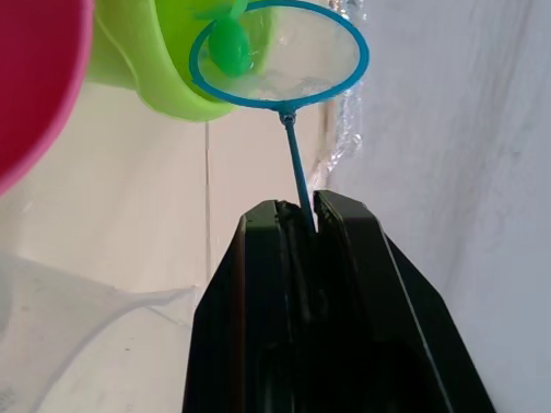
So how far is pixel [541, 183] from the green fish near [230, 47]?

approx. 63.1 cm

For this image, determine the depth of pixel [540, 21].

approx. 56.0 cm

Which is closest to the camera between pixel [541, 183] and the green fish near [230, 47]?

the green fish near [230, 47]

distance camera pixel [505, 31]

approx. 57.8 cm

Depth estimate for pixel [450, 168], please.

approx. 68.4 cm

